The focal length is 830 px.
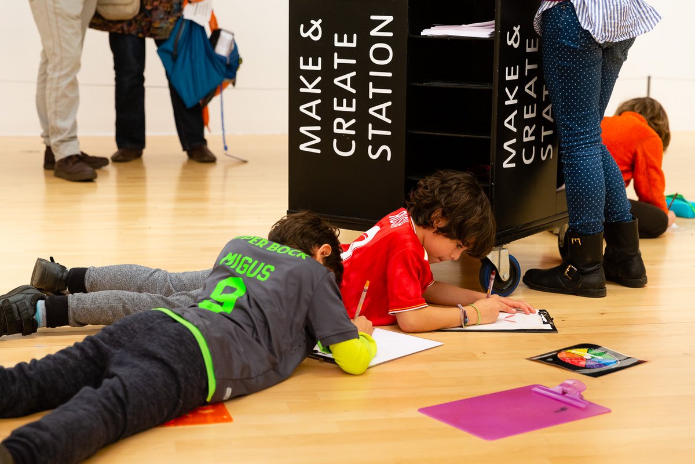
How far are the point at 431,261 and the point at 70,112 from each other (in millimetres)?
2616

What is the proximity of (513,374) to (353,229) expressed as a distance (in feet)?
3.14

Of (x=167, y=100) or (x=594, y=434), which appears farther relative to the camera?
(x=167, y=100)

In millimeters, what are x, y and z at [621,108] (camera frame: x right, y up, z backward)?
(1080, 487, -3260)

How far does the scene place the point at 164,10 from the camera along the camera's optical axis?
4430mm

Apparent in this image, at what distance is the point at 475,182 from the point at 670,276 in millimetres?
890

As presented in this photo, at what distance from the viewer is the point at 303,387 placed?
5.69 feet

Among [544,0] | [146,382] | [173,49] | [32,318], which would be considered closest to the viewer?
[146,382]

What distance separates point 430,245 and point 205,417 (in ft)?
2.60

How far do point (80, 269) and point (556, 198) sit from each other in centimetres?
148

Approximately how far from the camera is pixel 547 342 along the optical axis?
2027mm

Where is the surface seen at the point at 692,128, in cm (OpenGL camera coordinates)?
(278, 83, -666)

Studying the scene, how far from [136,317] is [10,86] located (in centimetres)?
468

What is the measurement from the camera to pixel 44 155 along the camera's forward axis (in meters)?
4.49

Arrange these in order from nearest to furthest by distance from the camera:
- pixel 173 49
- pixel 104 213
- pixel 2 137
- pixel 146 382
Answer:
pixel 146 382
pixel 104 213
pixel 173 49
pixel 2 137

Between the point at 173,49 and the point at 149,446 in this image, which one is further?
the point at 173,49

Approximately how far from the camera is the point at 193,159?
491cm

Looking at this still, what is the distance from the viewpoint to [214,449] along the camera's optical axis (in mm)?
1443

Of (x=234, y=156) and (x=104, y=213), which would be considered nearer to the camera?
(x=104, y=213)

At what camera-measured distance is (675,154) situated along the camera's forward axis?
5340mm

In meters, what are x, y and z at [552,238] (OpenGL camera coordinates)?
(0.79, -0.02, -3.20)

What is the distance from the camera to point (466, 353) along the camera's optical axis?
76.5 inches

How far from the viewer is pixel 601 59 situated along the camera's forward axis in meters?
2.34
